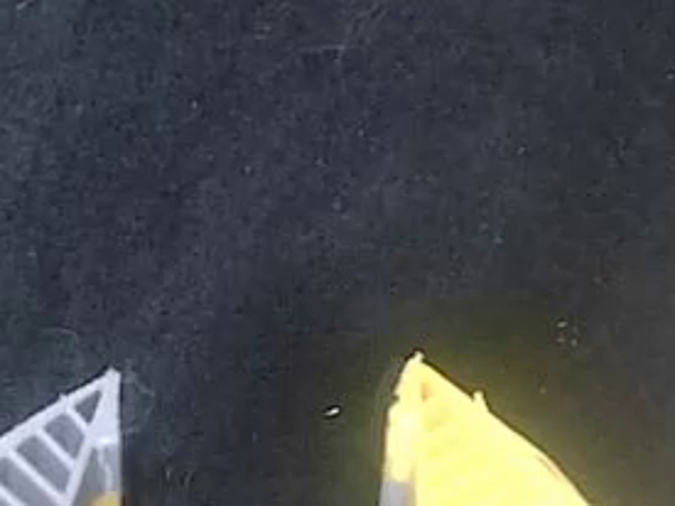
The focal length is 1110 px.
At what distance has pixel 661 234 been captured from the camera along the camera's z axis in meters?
0.162

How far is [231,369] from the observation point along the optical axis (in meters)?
0.156

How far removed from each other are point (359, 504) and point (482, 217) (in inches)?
1.73

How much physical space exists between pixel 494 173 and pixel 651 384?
0.037 meters

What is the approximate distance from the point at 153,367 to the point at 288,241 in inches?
1.01

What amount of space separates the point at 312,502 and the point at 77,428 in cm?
4.9

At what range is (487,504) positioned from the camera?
10.9 cm

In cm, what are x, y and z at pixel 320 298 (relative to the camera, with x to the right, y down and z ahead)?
(-0.2, 0.6, 15.7)

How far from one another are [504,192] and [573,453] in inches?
1.50

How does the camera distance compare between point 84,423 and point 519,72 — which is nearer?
point 84,423

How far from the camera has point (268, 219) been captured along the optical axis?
0.509 feet

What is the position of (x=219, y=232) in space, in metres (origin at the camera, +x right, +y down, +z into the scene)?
(-0.016, -0.003, 0.154)

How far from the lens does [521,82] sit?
0.158m

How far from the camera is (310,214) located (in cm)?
15.6

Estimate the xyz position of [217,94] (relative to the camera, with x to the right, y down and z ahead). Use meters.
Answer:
(-0.017, -0.022, 0.153)

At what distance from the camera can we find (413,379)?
134 millimetres

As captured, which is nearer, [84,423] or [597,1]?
[84,423]

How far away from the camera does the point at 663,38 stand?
0.525 ft

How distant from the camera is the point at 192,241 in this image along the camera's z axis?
0.504ft

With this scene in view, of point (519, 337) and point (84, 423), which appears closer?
point (84, 423)

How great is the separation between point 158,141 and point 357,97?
28mm
